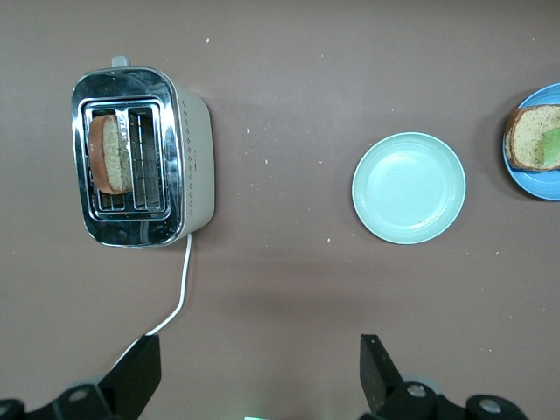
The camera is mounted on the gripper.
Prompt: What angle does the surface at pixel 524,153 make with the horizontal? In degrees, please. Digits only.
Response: 6

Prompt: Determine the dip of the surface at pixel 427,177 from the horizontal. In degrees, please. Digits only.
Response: 3

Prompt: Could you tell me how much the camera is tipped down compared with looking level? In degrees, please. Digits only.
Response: 82

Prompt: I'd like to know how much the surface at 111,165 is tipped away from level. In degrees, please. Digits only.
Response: 79

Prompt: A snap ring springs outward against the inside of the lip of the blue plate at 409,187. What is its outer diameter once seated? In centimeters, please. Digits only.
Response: 18

